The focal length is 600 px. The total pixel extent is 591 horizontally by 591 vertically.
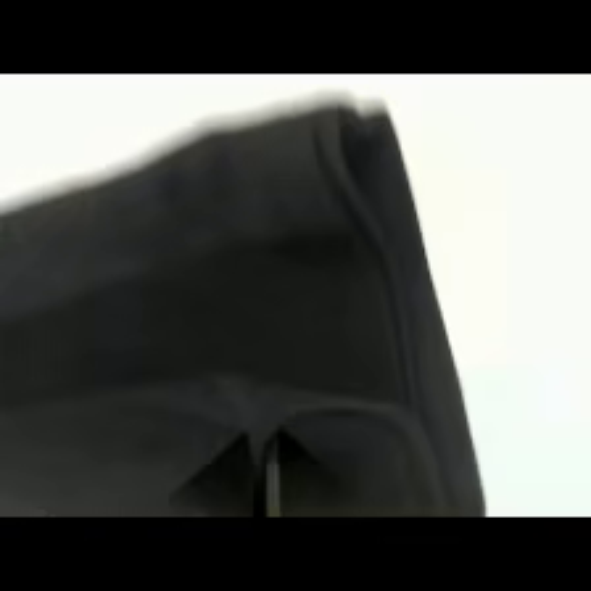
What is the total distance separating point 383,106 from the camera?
20.4cm

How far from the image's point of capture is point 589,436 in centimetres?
19.9

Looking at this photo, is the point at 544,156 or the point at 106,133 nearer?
the point at 544,156

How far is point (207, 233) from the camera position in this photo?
23.9 cm

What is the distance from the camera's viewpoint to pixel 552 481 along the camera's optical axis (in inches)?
8.28

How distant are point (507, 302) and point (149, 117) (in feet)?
0.513

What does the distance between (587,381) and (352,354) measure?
7.7cm

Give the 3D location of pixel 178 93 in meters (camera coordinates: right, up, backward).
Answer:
(-0.031, 0.093, -0.239)

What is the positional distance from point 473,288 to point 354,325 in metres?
0.044

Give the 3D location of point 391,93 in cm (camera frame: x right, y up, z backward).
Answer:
(4.5, 7.8, -20.2)

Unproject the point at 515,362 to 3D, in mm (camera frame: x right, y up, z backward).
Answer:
(88, -12, -206)

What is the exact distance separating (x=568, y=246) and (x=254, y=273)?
108mm

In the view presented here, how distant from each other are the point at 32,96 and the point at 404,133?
0.558ft

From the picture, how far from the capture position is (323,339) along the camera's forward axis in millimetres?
229

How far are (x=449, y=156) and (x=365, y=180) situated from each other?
29 millimetres

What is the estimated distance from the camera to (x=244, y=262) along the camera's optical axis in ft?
0.773

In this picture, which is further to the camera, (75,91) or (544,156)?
(75,91)

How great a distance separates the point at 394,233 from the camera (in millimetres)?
212

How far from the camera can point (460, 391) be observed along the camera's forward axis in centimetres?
21.6

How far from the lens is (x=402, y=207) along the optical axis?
20.8 cm
